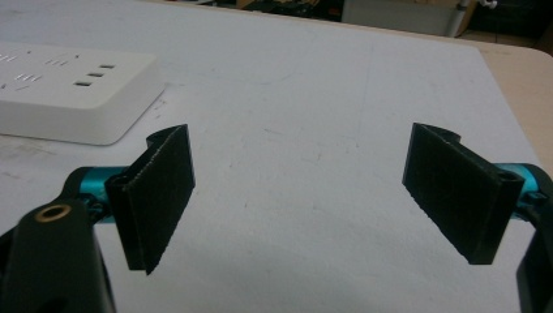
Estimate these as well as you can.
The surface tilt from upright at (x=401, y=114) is 90 degrees.
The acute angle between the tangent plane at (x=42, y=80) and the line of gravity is 89 degrees.
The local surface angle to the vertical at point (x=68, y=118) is 3 degrees.
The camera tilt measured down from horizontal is 42 degrees.
